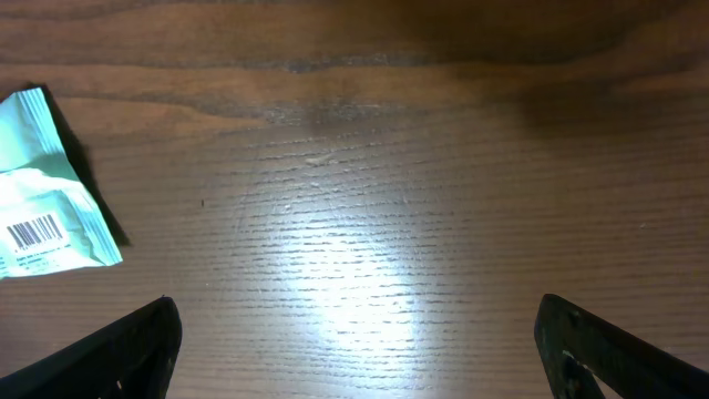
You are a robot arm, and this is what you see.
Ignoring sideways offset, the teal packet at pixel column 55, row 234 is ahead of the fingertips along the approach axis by 0.073 metres.
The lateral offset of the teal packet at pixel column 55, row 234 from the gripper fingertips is 0.140 metres left.
